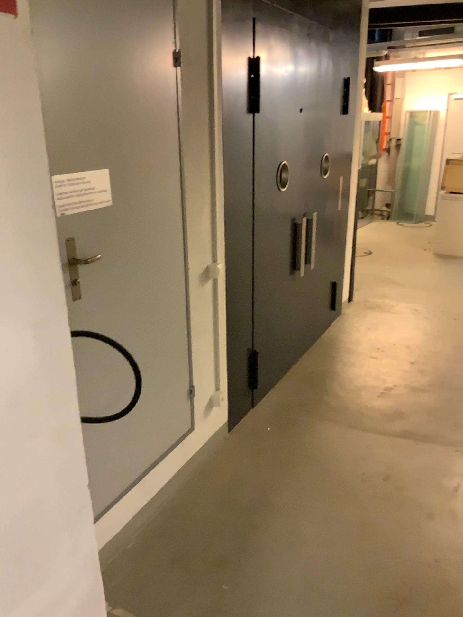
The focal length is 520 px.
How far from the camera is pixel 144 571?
7.47 ft

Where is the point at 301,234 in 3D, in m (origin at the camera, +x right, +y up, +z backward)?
(0.54, 0.52, -3.94)

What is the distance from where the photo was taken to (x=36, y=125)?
1017 mm

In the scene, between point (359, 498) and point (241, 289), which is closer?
point (359, 498)

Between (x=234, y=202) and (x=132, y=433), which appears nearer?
(x=132, y=433)

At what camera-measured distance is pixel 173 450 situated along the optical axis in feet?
9.02

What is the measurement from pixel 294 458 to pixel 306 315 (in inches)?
62.2

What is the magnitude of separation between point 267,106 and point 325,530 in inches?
93.7

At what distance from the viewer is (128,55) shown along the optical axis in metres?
1.93

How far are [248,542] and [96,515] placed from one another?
0.72 meters

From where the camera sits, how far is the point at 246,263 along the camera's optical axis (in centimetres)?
322

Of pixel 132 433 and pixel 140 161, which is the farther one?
pixel 132 433

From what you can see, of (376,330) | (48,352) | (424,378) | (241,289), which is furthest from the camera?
(376,330)

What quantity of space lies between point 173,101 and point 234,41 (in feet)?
2.22

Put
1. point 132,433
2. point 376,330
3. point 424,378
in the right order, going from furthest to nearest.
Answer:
point 376,330
point 424,378
point 132,433

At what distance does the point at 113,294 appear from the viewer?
6.82 feet

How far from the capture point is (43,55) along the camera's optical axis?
160 centimetres

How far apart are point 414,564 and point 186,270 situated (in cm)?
171

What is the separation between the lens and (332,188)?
4637 mm

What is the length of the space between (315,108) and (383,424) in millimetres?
2348

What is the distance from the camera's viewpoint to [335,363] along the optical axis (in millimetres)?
4254

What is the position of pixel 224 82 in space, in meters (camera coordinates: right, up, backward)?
(-0.03, 1.12, -2.63)

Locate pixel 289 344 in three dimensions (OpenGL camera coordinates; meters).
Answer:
(0.46, -0.34, -4.07)
